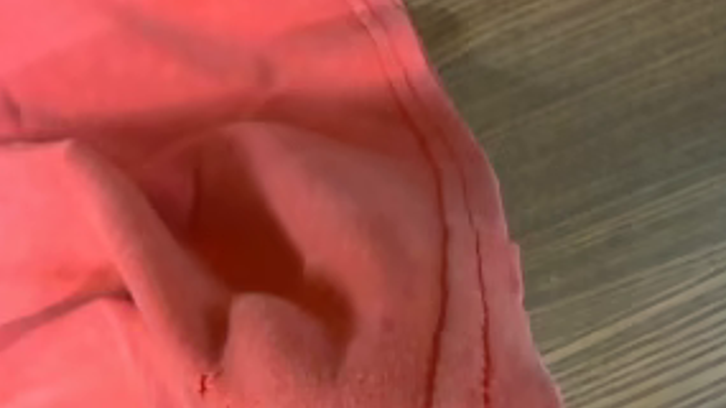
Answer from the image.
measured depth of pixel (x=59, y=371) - 13 inches
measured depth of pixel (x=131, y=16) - 13 inches
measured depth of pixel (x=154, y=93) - 13 inches
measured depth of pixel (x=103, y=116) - 13 inches
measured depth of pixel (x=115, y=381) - 13 inches
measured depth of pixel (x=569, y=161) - 12 inches
